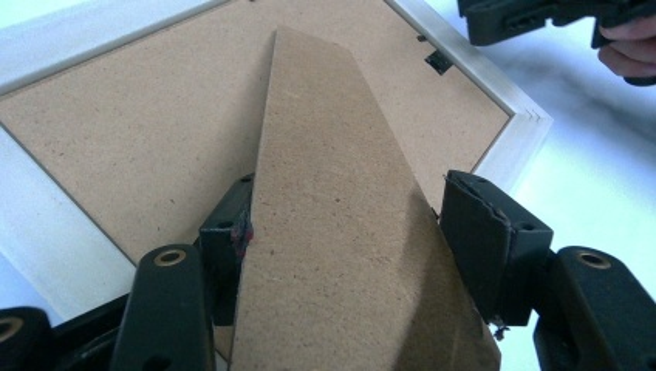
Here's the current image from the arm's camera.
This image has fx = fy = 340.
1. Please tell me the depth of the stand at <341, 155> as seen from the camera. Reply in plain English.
From where the picture was taken, the stand at <341, 155> is about 11 cm away.
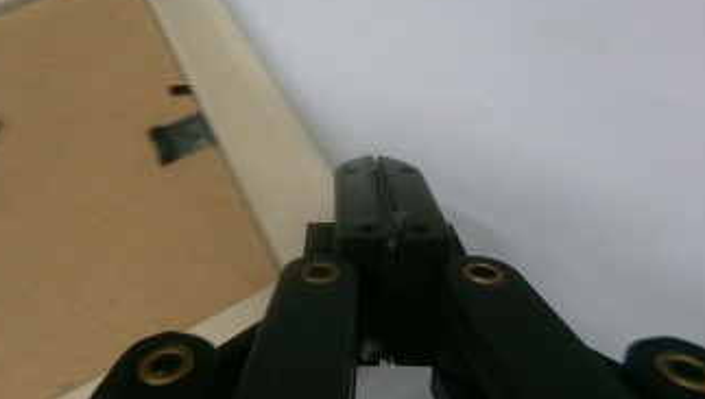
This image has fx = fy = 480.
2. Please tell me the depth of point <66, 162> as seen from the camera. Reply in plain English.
From where the picture was taken, point <66, 162> is about 16 cm away.
